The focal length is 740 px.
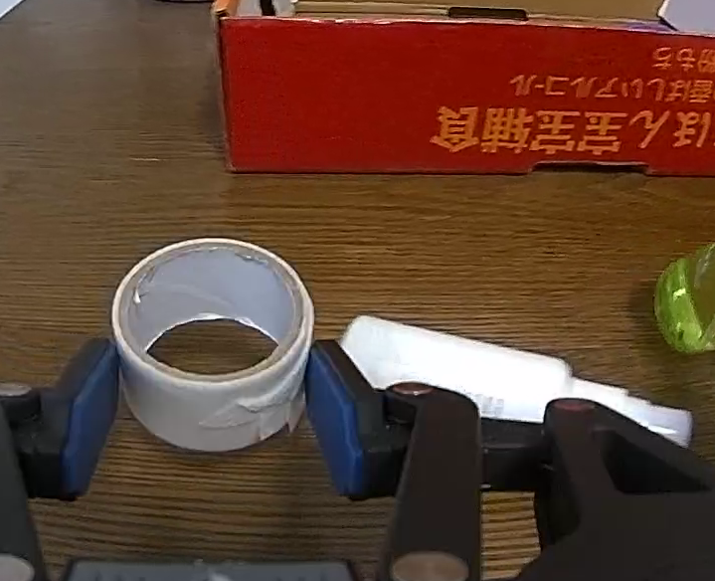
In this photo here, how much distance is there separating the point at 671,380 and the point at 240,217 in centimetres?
17.1

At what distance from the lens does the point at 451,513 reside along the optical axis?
0.256ft

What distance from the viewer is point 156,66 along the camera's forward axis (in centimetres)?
40.5

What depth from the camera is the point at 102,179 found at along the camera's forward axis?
30.5 centimetres

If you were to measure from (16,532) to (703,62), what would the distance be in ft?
1.02

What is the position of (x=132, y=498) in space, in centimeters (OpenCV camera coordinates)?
(-5.6, 5.6, 18.4)

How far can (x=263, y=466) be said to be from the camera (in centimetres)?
19.5

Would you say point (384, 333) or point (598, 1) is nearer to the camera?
point (384, 333)

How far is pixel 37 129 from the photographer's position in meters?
0.34

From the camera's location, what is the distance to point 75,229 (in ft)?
0.90

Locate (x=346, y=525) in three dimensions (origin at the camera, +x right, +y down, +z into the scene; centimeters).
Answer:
(-0.1, 6.0, 18.3)

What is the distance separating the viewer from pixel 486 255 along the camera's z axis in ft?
0.90

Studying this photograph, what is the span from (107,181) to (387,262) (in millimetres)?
129

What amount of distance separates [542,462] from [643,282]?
0.18 m

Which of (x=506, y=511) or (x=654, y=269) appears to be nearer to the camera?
(x=506, y=511)

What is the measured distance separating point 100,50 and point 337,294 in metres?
0.28

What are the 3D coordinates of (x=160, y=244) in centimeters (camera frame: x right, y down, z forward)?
(-7.4, -1.7, 27.2)

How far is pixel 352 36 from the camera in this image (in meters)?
0.27

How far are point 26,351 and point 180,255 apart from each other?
9.1cm

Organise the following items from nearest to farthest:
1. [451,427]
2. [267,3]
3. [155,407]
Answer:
[451,427], [155,407], [267,3]

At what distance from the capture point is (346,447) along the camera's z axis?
0.374 ft

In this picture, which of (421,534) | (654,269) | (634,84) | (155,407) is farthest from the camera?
(634,84)

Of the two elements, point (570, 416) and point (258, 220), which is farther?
point (258, 220)
